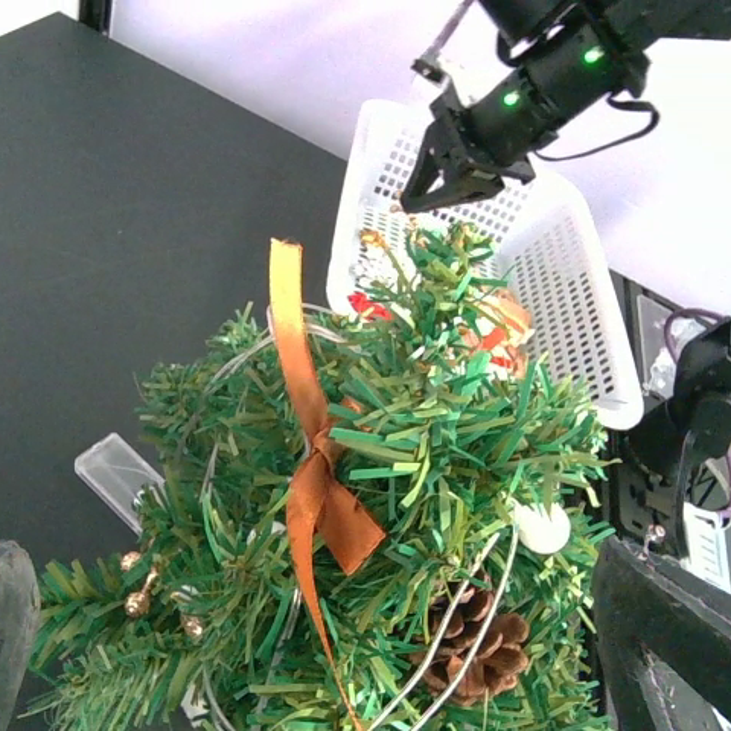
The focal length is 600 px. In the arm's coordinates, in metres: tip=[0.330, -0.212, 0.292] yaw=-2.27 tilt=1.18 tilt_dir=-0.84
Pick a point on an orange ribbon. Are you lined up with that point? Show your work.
Orange ribbon: pixel (320, 506)
Going straight down, the gripper lands at: (218, 694)
Gap right in the picture ≈ 0.016 m
Gap up in the picture ≈ 0.040 m
Picture right, in the arm's axes = (cos(yaw), sin(yaw)) = (cos(-2.27), sin(-2.27)) = (-0.644, -0.765)
Picture up, in the arm's axes = (-sin(yaw), cos(yaw)) = (0.765, -0.644)
Move = gap right × picture right + gap up × picture up = 0.016 × (-0.644, -0.765) + 0.040 × (0.765, -0.644) = (0.020, -0.038) m
New position = tip + move = (0.330, -0.212) + (0.020, -0.038) = (0.350, -0.250) m
Distance to move = √(0.020² + (-0.038)²) = 0.043 m
Lined up (within 0.02 m)? 0.043 ≥ 0.02, so no
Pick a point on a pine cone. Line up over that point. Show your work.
Pine cone: pixel (500, 661)
Going straight down, the gripper lands at: (218, 694)
Gap right in the picture ≈ 0.080 m
Gap up in the picture ≈ 0.012 m
Picture right, in the arm's axes = (cos(yaw), sin(yaw)) = (cos(-2.27), sin(-2.27)) = (-0.644, -0.765)
Picture up, in the arm's axes = (-sin(yaw), cos(yaw)) = (0.765, -0.644)
Move = gap right × picture right + gap up × picture up = 0.080 × (-0.644, -0.765) + 0.012 × (0.765, -0.644) = (-0.042, -0.069) m
New position = tip + move = (0.330, -0.212) + (-0.042, -0.069) = (0.288, -0.281) m
Distance to move = √((-0.042)² + (-0.069)²) = 0.081 m
Lined up to begin with (within 0.02 m)? 0.081 ≥ 0.02, so no
